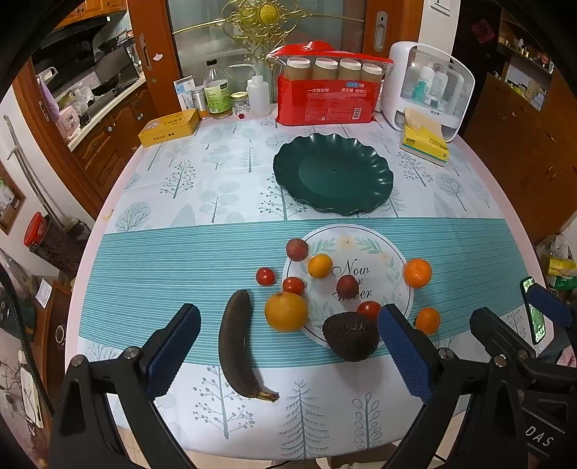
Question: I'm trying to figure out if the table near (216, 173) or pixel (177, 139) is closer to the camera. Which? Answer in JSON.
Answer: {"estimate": "table near (216, 173)"}

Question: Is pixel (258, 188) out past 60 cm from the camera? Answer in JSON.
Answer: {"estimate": false}

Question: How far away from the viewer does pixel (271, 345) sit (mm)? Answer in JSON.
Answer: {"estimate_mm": 268}

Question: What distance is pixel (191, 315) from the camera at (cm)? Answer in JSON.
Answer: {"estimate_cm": 10}

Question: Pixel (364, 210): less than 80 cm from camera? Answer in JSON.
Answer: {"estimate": true}

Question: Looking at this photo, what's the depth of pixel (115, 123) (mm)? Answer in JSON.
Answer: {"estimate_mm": 1060}

